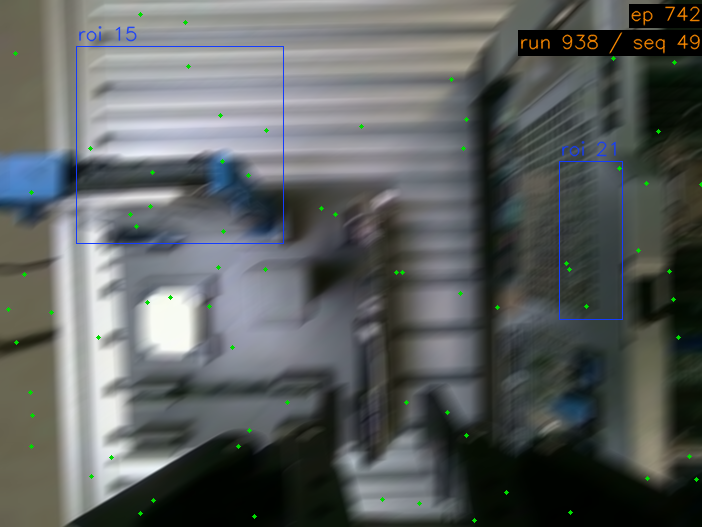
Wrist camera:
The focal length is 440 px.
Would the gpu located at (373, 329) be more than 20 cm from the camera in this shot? yep
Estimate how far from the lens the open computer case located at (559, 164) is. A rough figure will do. 23 cm
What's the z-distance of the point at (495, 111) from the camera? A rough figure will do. 32 cm
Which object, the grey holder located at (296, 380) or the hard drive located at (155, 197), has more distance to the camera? the grey holder
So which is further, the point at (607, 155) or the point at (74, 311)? the point at (74, 311)
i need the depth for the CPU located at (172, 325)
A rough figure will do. 32 cm
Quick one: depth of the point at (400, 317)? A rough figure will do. 35 cm
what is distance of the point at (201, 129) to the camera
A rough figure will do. 34 cm
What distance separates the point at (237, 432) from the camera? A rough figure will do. 34 cm
